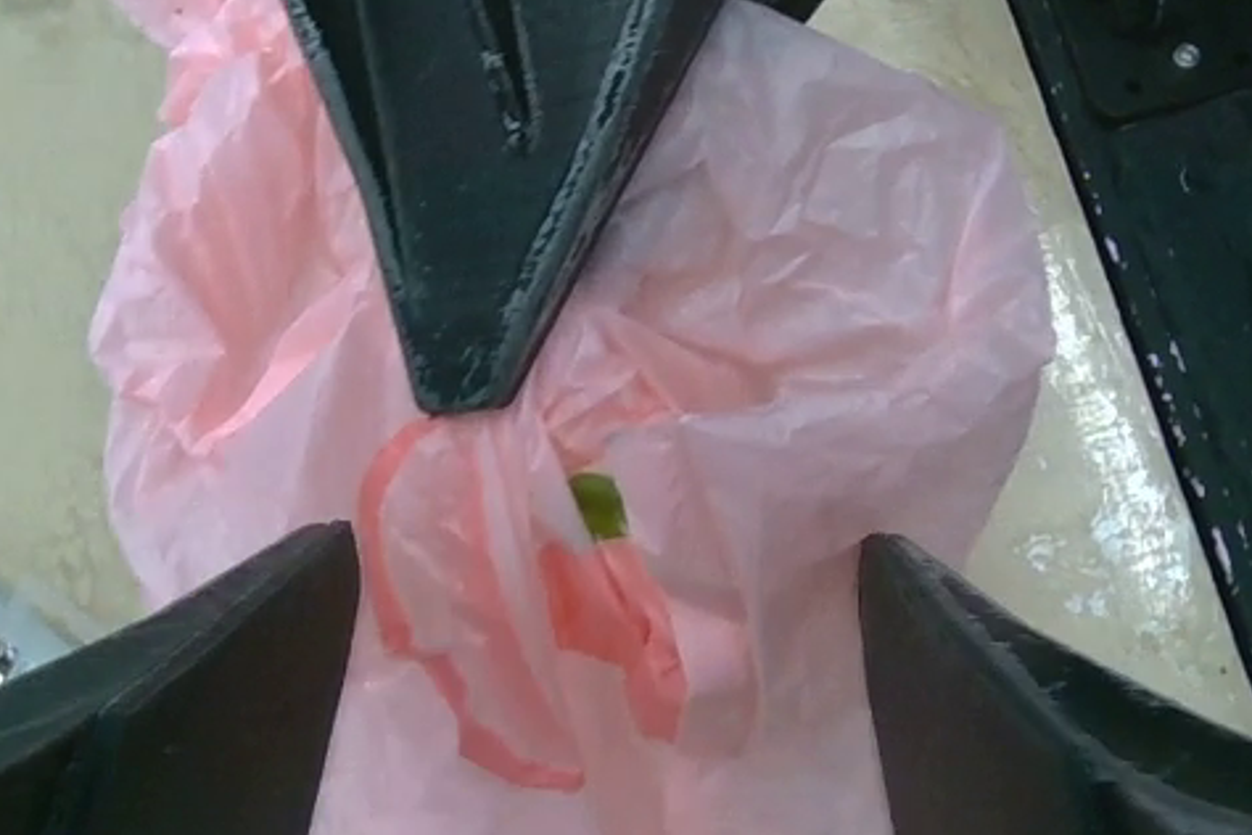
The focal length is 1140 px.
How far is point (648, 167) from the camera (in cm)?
13.6
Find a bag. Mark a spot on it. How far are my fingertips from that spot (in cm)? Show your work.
Where the fingertips would meet: pixel (603, 561), depth ~ 14.8 cm
Bag: pixel (603, 815), depth ~ 16.2 cm
Ahead = object depth - fingertip depth = 16.2 - 14.8 = 1.4 cm
Right of the fingertips ~ -0.1 cm
Down from the fingertips ~ 3.9 cm
Distance = sqrt(ahead**2 + right**2 + down**2) = sqrt(1.4**2 + (-0.1)**2 + 3.9**2) = 4.1 cm
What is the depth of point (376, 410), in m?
0.151
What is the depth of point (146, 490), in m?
0.161
